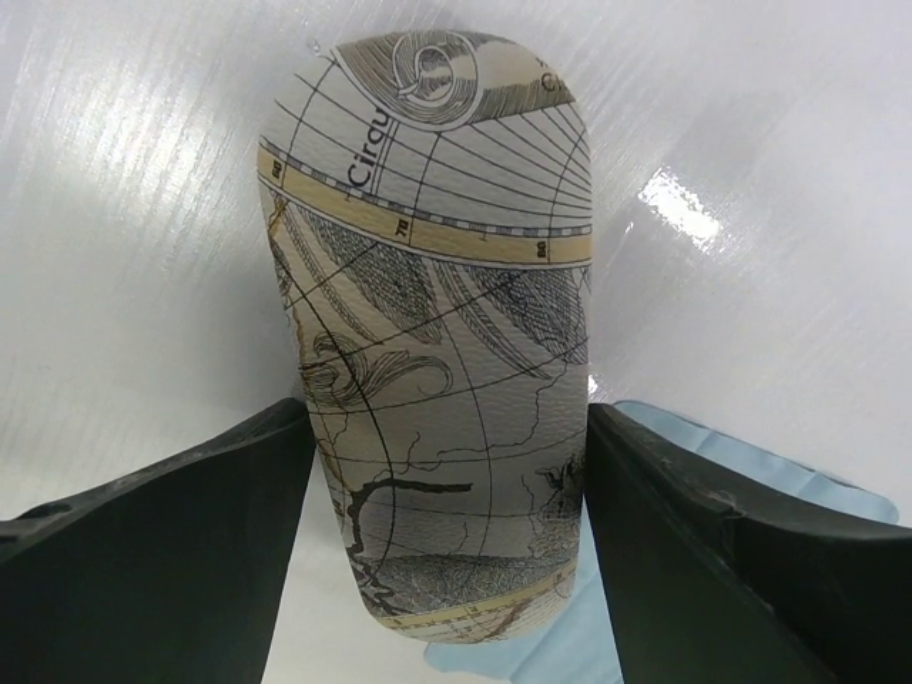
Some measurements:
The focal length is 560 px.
Query: How wide must the gripper open to fit around the oval map-patterned case, in centimetres?
Result: 5.7 centimeters
Query: The light blue cloth near column 562, row 654 or the oval map-patterned case: which one is farther away from the camera?
Result: the light blue cloth
